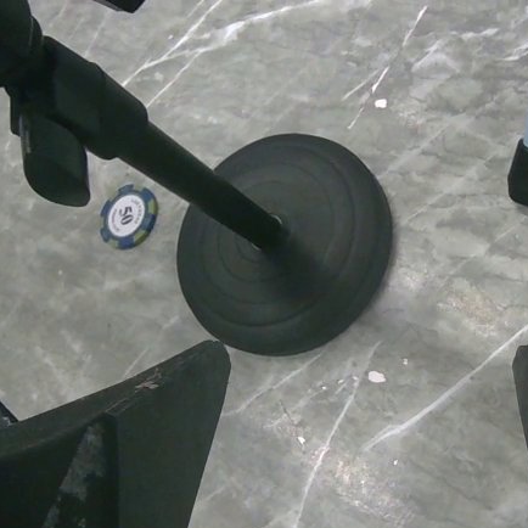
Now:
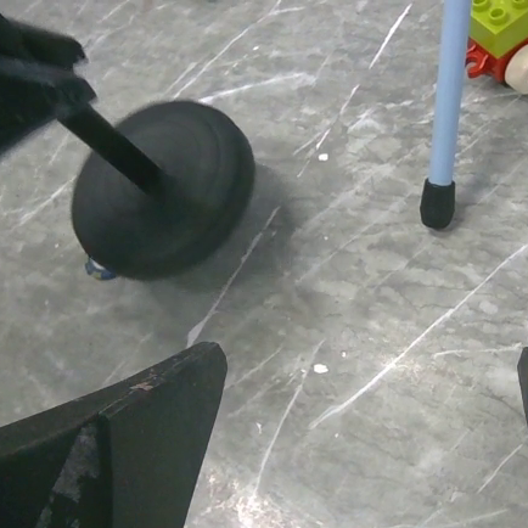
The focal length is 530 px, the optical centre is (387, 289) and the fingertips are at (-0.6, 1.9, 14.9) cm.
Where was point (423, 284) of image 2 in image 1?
[508, 277]
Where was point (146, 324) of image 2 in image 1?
[170, 306]
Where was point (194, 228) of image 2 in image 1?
[217, 198]
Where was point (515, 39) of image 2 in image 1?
out of view
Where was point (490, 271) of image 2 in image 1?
out of view
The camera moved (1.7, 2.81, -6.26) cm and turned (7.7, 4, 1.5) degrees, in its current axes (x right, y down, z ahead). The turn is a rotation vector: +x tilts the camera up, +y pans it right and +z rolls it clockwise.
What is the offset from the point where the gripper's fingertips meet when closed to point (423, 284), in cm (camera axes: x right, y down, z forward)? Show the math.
Match in image 1: (508, 277)
Lens distortion: small
Corrected for the turn = (508, 277) rotated by (-7.7, -4, -1.5) degrees = (471, 346)
Parallax in y = 346 - 284 = 62 px
Pixels from centre = 346 - 289 = 57 px
Depth = (focal length · move down - pixels from centre · move ahead) / parallax = (530 · 2.81 - 57 · (-6.26)) / 62 = (1489.3 - (-356.82)) / 62 = 1846.12 / 62 = 29.8 cm
Right of the camera = (x - centre x) · depth / focal length = (423 - 387) · 29.8 / 530 = 2.0 cm
Down from the camera = (y - centre y) · depth / focal length = (284 - 289) · 29.8 / 530 = -0.3 cm
Offset = (right, down, depth) - fingertips = (2.0, -0.3, 29.8) - (-0.6, 1.9, 14.9) = (2.6, -2.2, 14.9) cm
Would the fingertips close on that exact spot? no
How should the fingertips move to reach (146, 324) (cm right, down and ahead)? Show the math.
Match in image 1: (170, 306)
Lens distortion: small
Corrected for the turn = (170, 306) rotated by (-7.7, -4, -1.5) degrees = (123, 386)
Parallax in y = 386 - 324 = 62 px
Pixels from centre = 386 - 289 = 97 px
Depth = (focal length · move down - pixels from centre · move ahead) / parallax = (530 · 2.81 - 97 · (-6.26)) / 62 = (1489.3 - (-607.22)) / 62 = 2096.52 / 62 = 33.8 cm
Right of the camera = (x - centre x) · depth / focal length = (146 - 387) · 33.8 / 530 = -15.4 cm
Down from the camera = (y - centre y) · depth / focal length = (324 - 289) · 33.8 / 530 = 2.2 cm
Offset = (right, down, depth) - fingertips = (-15.4, 2.2, 33.8) - (-0.6, 1.9, 14.9) = (-14.8, 0.3, 18.9) cm
Would the fingertips close on that exact spot? no
